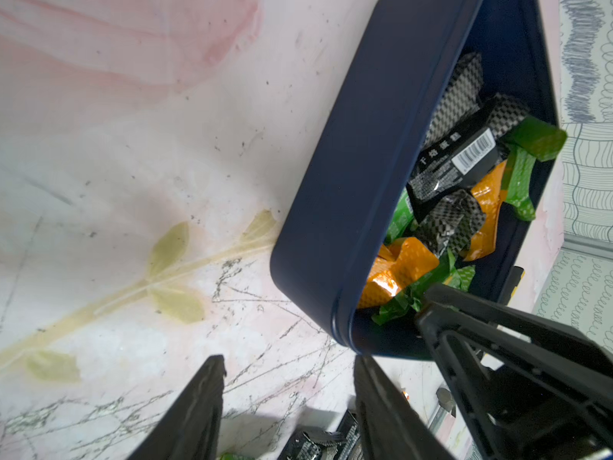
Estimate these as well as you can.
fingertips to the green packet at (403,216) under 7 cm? No
